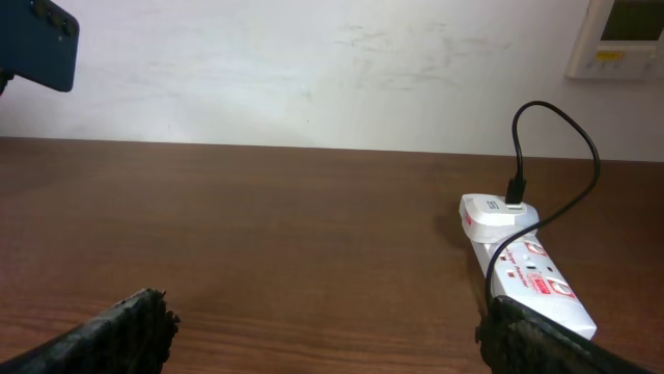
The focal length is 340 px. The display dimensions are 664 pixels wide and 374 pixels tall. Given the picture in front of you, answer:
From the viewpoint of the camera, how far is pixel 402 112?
59.1cm

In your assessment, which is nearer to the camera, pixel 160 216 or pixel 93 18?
pixel 160 216

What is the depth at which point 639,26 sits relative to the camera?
0.490 metres

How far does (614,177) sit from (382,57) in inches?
16.80

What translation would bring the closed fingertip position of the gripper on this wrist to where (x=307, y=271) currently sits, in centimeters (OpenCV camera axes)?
(-2.2, 5.3, 25.2)

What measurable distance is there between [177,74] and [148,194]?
23.4 cm

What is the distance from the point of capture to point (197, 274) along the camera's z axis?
34.3 centimetres

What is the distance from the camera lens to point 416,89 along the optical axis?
0.570m

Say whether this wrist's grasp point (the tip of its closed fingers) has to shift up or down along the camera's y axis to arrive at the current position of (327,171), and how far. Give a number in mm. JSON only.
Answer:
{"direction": "up", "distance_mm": 58}

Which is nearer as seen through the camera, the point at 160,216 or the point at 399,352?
the point at 399,352

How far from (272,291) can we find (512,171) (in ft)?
1.457

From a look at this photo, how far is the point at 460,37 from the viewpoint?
52.5cm

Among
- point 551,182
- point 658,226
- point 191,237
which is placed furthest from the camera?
point 551,182

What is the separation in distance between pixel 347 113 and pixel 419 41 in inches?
6.52

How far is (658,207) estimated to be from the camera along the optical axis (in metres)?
0.466

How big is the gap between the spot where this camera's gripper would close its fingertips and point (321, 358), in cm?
19.5

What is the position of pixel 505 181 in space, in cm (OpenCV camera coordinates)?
(27.7, -0.7, 52.5)

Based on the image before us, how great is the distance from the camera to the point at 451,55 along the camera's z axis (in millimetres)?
539

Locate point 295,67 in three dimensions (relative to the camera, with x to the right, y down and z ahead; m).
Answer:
(-0.057, -0.200, 0.567)

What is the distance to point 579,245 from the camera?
38.9 cm

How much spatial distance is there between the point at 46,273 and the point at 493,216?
0.461 metres

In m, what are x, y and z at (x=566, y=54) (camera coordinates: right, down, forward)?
(0.374, -0.206, 0.523)

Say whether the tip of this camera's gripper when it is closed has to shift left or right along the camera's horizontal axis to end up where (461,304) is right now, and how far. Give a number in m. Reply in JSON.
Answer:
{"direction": "right", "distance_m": 0.122}

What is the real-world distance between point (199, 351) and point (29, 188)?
43.0 cm

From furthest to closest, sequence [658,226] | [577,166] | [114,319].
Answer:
[577,166]
[658,226]
[114,319]

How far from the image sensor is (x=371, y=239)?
0.395 meters

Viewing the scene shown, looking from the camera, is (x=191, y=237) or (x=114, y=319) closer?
(x=114, y=319)
